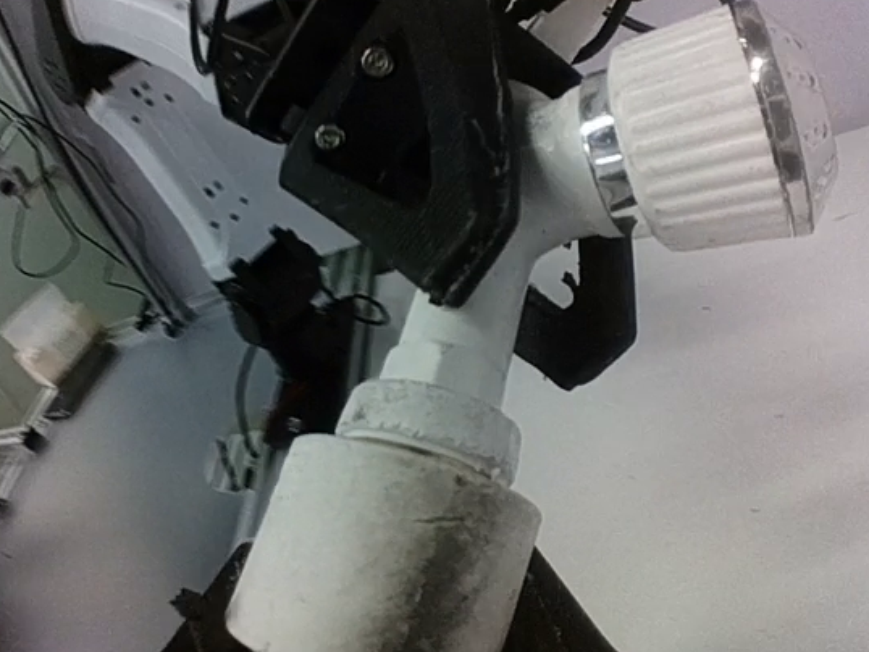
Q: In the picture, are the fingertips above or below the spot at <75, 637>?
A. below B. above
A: B.
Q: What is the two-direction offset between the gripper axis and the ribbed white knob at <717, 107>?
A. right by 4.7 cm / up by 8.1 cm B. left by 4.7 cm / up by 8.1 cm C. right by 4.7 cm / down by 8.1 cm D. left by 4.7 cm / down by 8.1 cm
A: A.
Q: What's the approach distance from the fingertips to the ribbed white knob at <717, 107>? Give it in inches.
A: 0.5 in
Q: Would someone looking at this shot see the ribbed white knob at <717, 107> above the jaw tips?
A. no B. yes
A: B.
